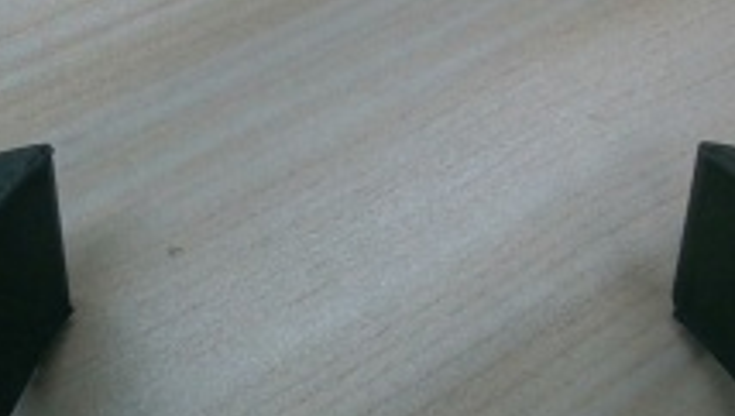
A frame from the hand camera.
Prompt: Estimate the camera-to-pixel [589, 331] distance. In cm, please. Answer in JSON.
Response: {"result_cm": 10.4}

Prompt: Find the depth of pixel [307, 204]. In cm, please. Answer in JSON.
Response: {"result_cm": 10.8}

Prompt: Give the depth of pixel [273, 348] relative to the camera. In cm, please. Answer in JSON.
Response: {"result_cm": 9.9}

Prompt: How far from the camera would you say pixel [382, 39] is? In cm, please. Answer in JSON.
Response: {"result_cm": 12.0}

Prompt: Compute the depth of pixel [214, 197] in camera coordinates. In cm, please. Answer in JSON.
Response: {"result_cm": 10.7}

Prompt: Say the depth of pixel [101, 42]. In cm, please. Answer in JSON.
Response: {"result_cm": 11.6}

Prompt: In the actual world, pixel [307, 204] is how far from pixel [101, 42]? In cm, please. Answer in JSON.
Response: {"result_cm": 4.4}

